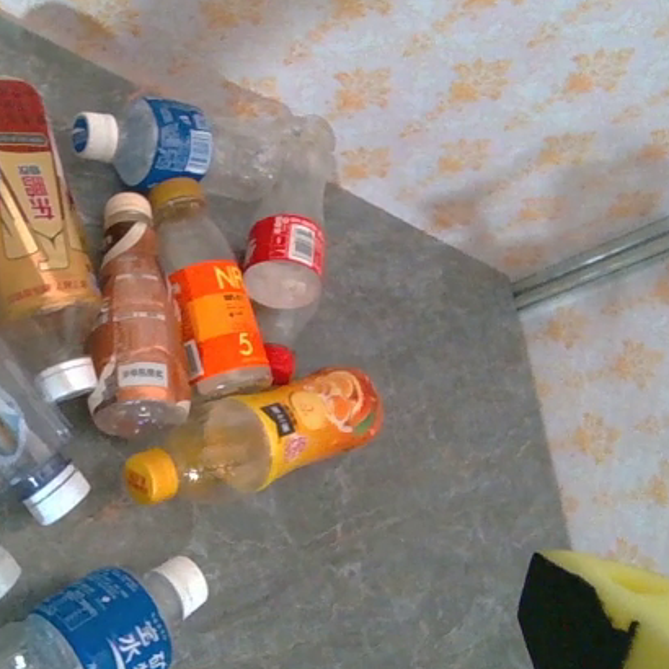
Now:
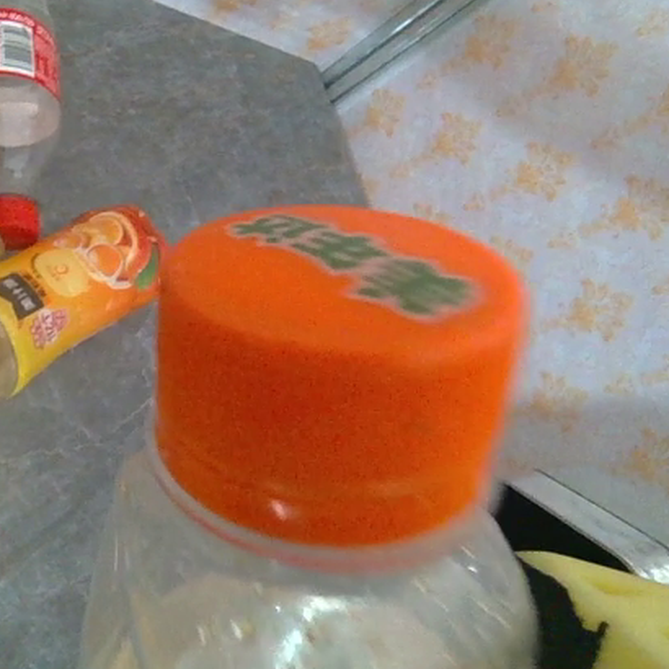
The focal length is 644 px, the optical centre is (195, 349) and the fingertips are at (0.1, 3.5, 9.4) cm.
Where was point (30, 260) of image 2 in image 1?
[287, 395]
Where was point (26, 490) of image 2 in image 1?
[240, 569]
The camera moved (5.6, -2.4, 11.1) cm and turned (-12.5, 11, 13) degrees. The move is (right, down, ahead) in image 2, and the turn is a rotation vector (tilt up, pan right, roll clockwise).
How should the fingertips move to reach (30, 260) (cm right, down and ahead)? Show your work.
Match in image 1: (287, 395)
Lens distortion: small
Corrected for the turn = (287, 395) rotated by (12.5, -11, -13) degrees = (156, 247)
Disparity in x = 156 − 30 = 126 px
Pixels from centre = 156 − 195 = -39 px
Depth = (focal length × move right − pixels from centre × move ahead) / disparity = (644 × 5.6 − (-39) × 11.1) / 126 = (3606.4 − (-432.9)) / 126 = 4039.3 / 126 = 32.1 cm
Right of the camera = (x − centre x) × depth / focal length = (30 − 195) × 32.1 / 644 = -8.2 cm
Down from the camera = (y − centre y) × depth / focal length = (260 − 349) × 32.1 / 644 = -4.4 cm
Offset = (right, down, depth) − fingertips = (-8.2, -4.4, 32.1) − (0.1, 3.5, 9.4) = (-8.3, -7.9, 22.7) cm
Would the fingertips close on that exact spot? no
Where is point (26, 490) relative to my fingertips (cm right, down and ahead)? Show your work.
Match in image 1: (240, 569)
Lens distortion: small
Corrected for the turn = (240, 569) rotated by (12.5, -11, -13) degrees = (148, 420)
Disparity in x = 148 − 26 = 122 px
Pixels from centre = 148 − 195 = -47 px
Depth = (focal length × move right − pixels from centre × move ahead) / disparity = (644 × 5.6 − (-47) × 11.1) / 122 = (3606.4 − (-521.7)) / 122 = 4128.1 / 122 = 33.8 cm
Right of the camera = (x − centre x) × depth / focal length = (26 − 195) × 33.8 / 644 = -8.9 cm
Down from the camera = (y − centre y) × depth / focal length = (490 − 349) × 33.8 / 644 = 7.4 cm
Offset = (right, down, depth) − fingertips = (-8.9, 7.4, 33.8) − (0.1, 3.5, 9.4) = (-9.0, 3.9, 24.4) cm
Would the fingertips close on that exact spot? no
